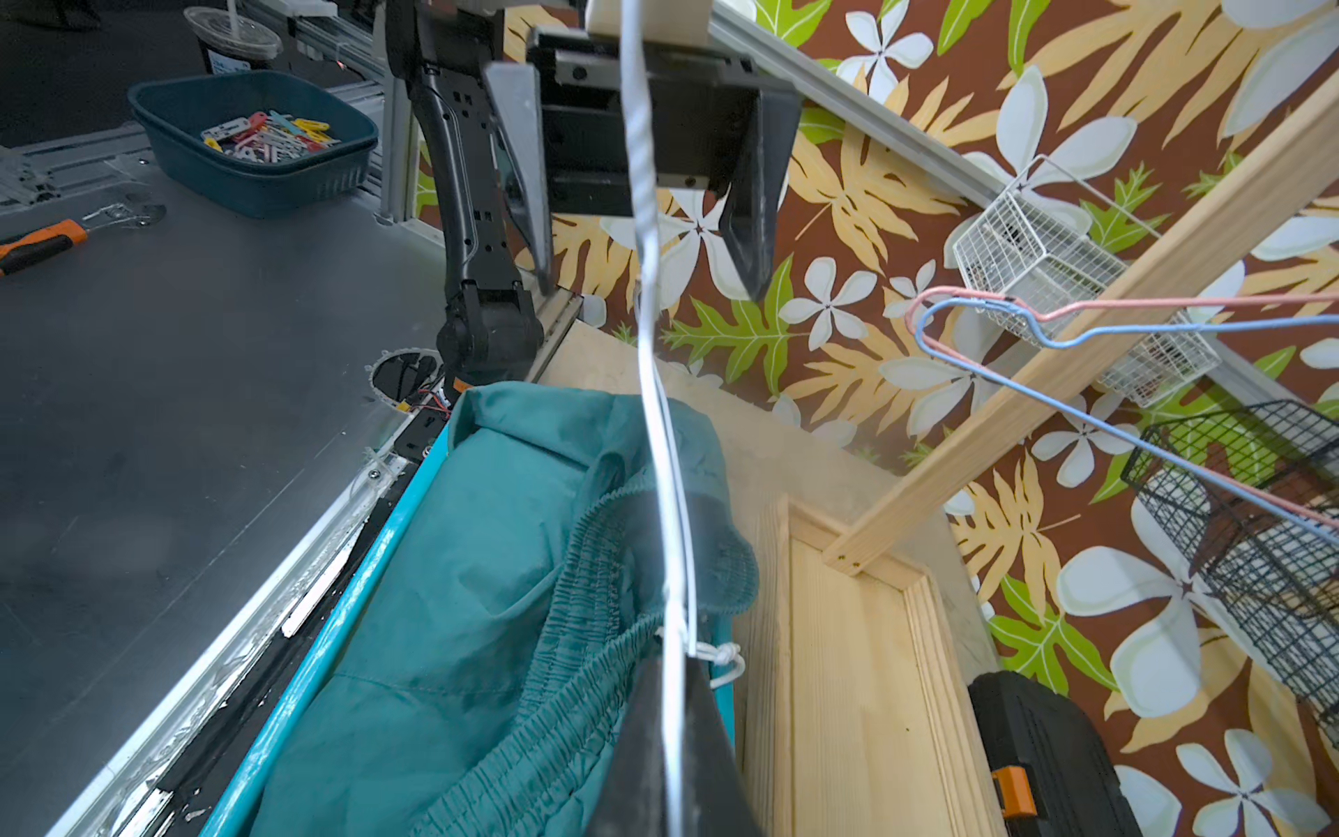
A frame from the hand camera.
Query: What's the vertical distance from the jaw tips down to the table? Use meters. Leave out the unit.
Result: 0.326
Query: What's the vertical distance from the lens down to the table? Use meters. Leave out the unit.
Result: 0.419
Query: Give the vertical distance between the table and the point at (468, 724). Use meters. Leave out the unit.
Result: 0.120
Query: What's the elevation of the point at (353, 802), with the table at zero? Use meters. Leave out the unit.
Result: 0.111
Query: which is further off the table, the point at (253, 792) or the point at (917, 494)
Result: point at (917, 494)
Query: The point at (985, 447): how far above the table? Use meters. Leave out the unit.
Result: 0.239
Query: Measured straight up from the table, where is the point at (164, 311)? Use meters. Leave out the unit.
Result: 0.000
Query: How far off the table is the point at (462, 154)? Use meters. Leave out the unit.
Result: 0.224
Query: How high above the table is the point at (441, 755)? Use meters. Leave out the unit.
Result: 0.121
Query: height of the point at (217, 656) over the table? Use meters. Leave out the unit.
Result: 0.000
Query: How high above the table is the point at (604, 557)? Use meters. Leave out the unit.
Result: 0.152
